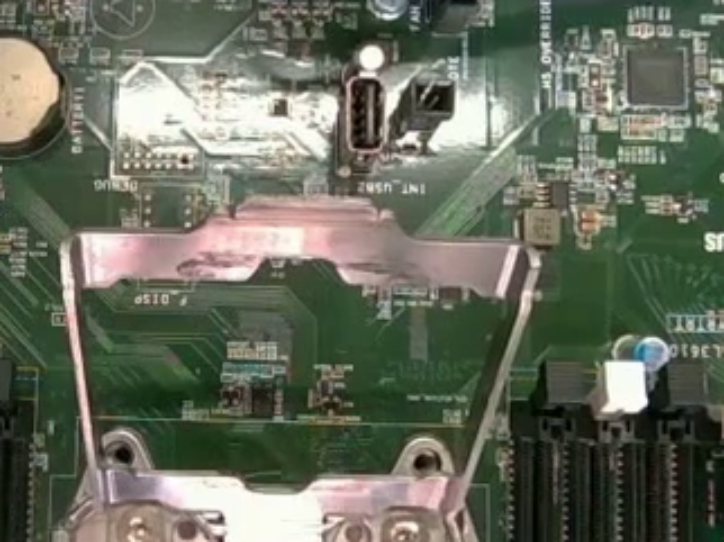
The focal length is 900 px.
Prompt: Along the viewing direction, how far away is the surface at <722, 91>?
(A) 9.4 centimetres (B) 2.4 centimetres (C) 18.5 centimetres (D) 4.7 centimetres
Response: C

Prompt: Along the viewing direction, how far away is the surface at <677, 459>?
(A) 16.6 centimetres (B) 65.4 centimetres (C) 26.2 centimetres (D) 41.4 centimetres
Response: A

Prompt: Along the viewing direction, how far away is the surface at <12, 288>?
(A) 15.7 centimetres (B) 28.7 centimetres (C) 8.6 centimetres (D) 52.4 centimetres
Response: A

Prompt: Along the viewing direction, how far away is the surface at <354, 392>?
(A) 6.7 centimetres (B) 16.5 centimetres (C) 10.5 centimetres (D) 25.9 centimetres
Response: B

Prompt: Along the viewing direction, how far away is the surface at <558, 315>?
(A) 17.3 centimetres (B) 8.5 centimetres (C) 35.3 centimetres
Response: A

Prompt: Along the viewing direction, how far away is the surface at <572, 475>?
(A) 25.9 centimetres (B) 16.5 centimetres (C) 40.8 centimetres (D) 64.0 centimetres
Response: B

